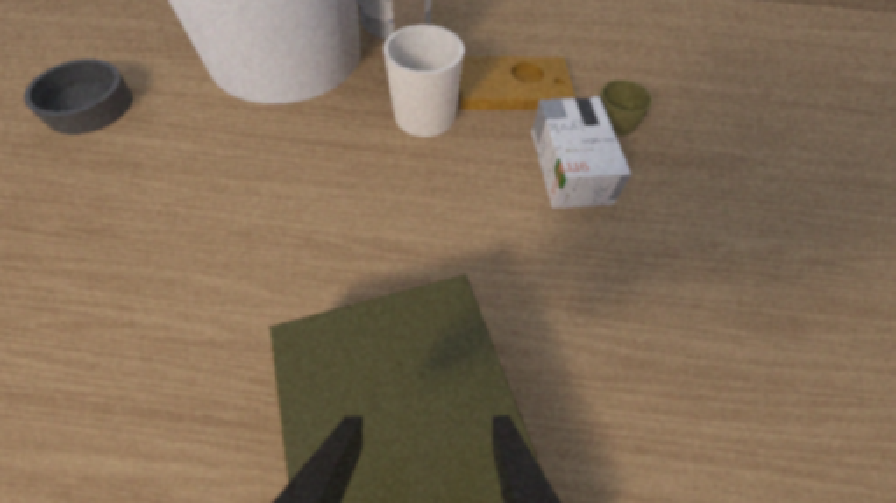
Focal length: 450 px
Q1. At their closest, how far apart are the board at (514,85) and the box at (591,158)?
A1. 0.022 meters

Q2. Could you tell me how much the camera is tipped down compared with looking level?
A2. 58 degrees

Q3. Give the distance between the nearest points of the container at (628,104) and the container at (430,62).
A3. 0.096 meters

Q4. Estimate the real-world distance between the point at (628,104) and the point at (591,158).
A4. 0.093 meters

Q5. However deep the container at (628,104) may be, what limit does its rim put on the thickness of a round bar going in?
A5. 0.031 meters

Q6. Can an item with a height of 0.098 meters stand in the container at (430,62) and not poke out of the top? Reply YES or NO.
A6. NO

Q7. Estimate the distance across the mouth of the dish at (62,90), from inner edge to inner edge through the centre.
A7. 0.050 meters

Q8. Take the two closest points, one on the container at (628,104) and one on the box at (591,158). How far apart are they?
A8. 0.009 meters

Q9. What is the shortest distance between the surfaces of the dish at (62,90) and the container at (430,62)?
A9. 0.180 meters

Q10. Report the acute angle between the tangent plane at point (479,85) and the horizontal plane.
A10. 0 degrees

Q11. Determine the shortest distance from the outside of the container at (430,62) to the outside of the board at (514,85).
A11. 0.004 meters

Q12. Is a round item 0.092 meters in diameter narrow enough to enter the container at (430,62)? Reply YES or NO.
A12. NO

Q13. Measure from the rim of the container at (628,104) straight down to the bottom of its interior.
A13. 0.018 meters

